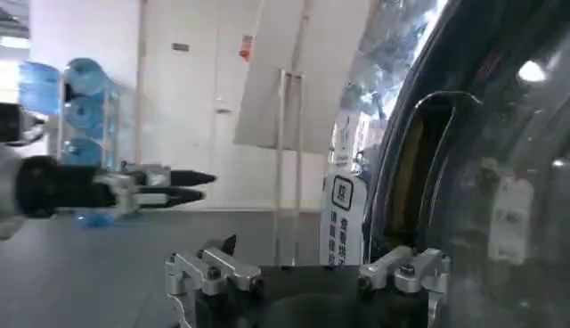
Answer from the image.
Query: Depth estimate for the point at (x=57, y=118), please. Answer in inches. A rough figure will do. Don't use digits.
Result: Forty-nine inches
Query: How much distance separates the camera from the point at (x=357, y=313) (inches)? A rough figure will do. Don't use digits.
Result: Five inches
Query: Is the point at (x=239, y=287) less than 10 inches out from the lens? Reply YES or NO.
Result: YES
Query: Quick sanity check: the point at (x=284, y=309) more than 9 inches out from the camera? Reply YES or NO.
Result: NO
